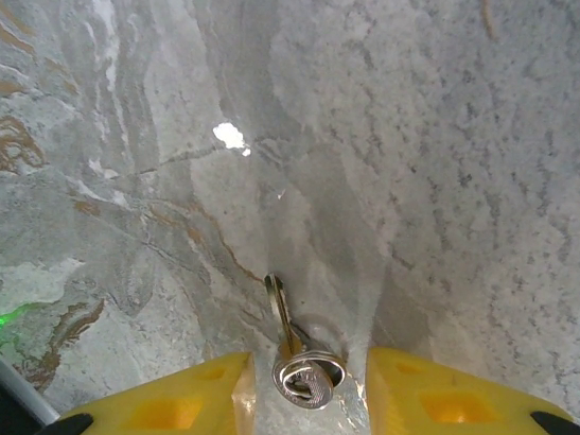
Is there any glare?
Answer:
Yes, a bright white reflection on the surface.
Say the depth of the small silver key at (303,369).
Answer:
Maybe 3.7 inches.
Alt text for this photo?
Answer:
Yellow gripper fingers on either side of a key and metal ring on a grey stone-patterned surface.
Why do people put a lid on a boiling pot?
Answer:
To keep the heat in.
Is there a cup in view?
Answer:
No, there isn't.
